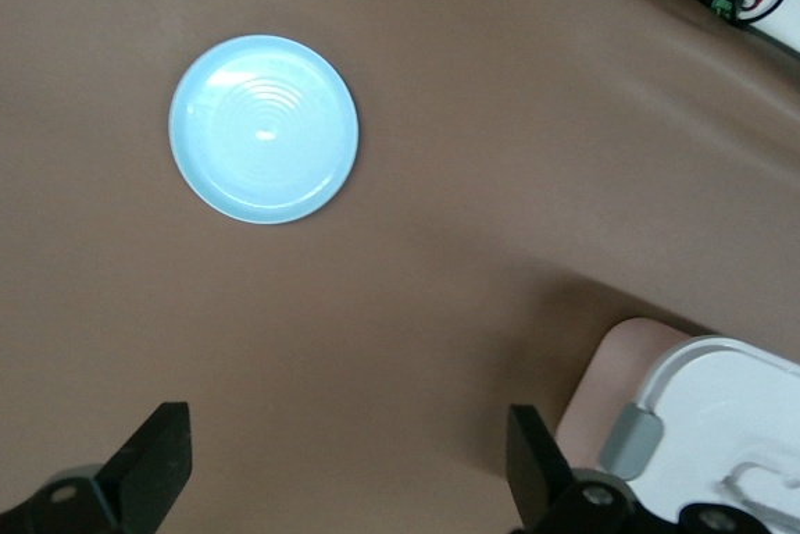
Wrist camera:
The physical width of the light blue plate at pixel (x=264, y=128) comes out to 19 centimeters.
The light blue plate at pixel (x=264, y=128) appears at a camera distance of 54 centimeters.
